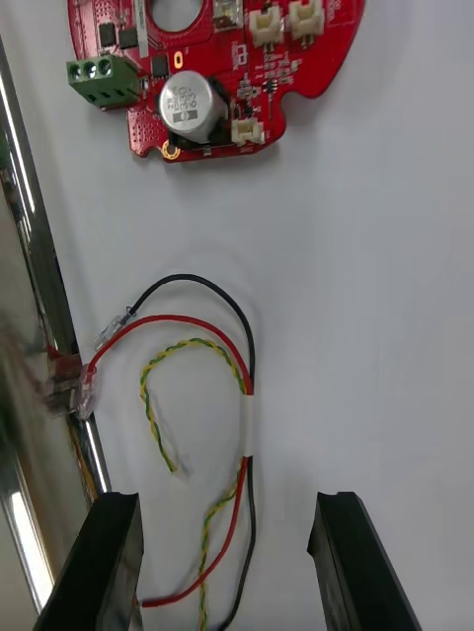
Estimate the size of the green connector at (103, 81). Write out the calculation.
Physical span ≈ 2.0 cm
Edge pixels: (71, 86), (137, 77)
Apparent span = √((137 − 71)² + (86 − 77)²) = 67 px
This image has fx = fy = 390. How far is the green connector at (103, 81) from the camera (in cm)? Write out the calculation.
Distance = focal length × physical span ÷ apparent span = 390 × 2.0 ÷ 67 = 11.6 cm
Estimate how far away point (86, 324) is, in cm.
14.7
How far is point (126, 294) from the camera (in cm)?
14.2
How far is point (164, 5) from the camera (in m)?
0.116
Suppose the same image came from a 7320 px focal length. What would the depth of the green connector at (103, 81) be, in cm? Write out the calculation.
Distance = focal length × physical span ÷ apparent span = 7320 × 2.0 ÷ 67 = 218.5 cm
